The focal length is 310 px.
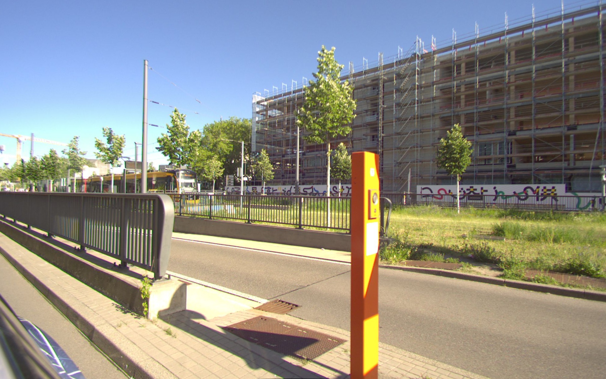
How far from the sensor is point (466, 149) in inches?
851

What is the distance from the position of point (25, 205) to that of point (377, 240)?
9.81m

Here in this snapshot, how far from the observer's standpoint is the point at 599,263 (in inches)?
212

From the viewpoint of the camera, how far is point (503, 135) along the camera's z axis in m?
37.7

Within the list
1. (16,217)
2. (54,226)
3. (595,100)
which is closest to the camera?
(54,226)

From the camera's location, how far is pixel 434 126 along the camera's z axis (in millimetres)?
42764

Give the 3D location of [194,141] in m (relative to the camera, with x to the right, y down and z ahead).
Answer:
(-5.60, -2.49, 17.01)

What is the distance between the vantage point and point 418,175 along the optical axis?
44376 millimetres

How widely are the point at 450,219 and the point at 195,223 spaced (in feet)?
46.7

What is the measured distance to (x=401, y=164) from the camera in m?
45.7

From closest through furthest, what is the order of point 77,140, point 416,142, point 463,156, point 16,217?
point 16,217
point 463,156
point 77,140
point 416,142

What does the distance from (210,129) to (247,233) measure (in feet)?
209

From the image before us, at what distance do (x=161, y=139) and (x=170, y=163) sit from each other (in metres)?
1.29

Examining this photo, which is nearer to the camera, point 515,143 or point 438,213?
point 438,213

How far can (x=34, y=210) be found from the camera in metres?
8.03

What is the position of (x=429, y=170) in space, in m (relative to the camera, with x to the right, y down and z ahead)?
(18.06, -2.44, 43.23)

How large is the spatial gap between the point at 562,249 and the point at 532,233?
262 cm

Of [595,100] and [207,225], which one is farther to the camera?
[595,100]

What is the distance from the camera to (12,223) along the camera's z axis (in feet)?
33.7

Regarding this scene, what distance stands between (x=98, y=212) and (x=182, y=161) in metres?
12.3

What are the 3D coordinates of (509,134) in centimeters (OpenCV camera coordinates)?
(2460, -614, 3673)

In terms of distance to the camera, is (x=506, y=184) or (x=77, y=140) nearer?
(x=77, y=140)

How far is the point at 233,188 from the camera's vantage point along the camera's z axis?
70.1m
